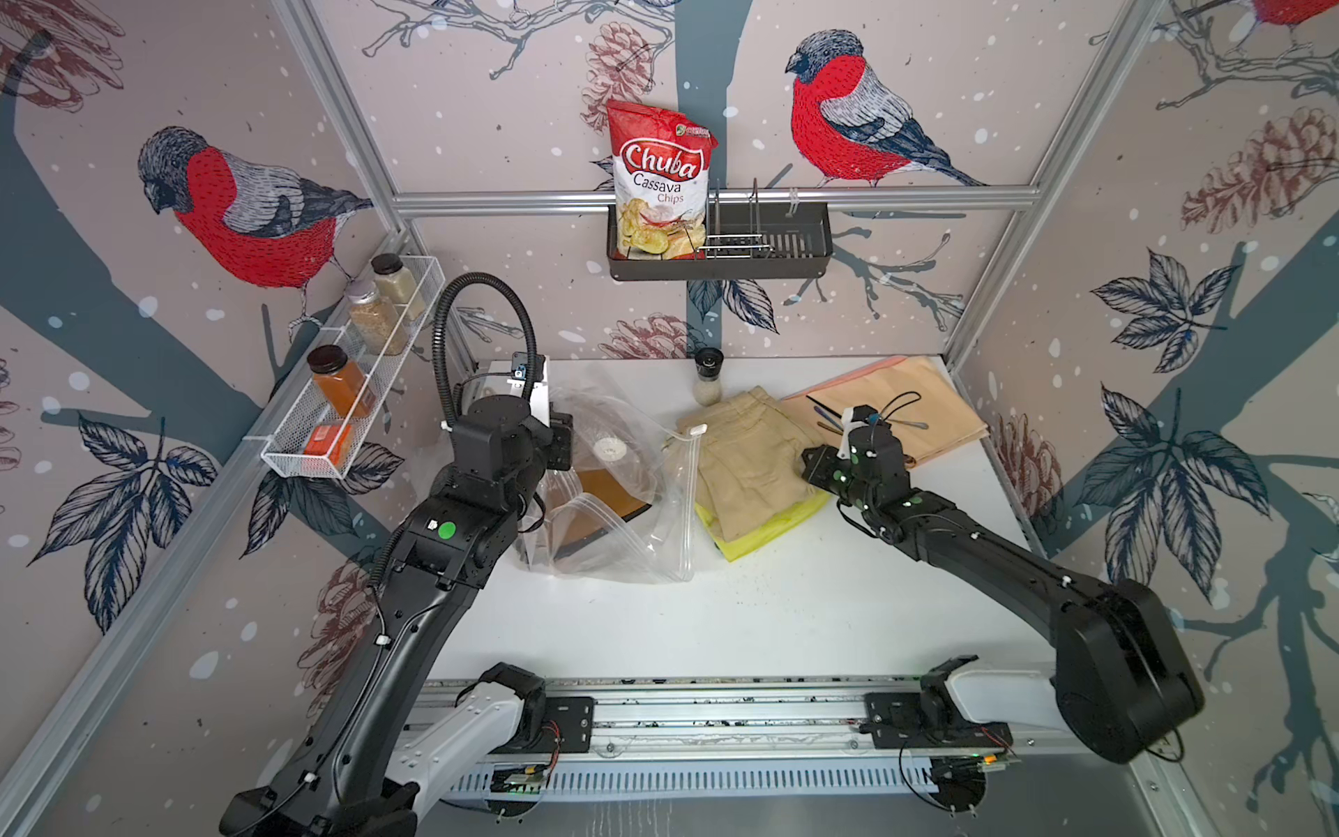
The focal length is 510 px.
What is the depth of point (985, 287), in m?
1.101
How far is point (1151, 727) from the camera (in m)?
0.416
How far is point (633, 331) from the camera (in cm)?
123.4
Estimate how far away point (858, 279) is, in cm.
114.6
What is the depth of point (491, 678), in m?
0.653
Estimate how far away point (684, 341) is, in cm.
125.1
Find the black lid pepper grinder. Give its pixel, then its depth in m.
(708, 359), 1.078 m
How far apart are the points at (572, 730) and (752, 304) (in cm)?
90.6
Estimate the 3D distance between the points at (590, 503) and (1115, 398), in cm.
83.7
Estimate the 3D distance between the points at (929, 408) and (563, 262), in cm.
86.9
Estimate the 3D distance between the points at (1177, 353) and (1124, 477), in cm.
20.5
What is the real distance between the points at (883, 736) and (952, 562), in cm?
34.0
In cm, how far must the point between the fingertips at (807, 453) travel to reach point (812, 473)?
11.4
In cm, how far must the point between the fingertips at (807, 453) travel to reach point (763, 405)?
13.9
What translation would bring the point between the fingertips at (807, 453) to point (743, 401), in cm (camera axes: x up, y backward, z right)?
9.0, -12.6, -9.6
